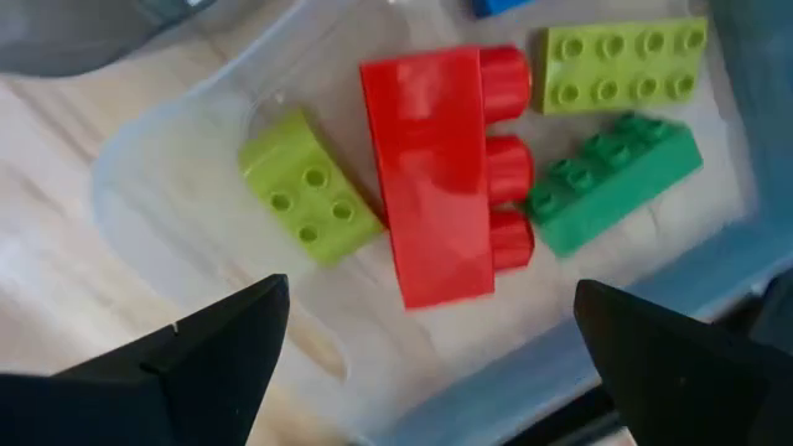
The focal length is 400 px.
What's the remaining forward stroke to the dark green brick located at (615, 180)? 52mm
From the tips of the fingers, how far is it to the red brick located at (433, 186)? 45mm
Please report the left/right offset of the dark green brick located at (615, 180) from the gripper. right 72mm
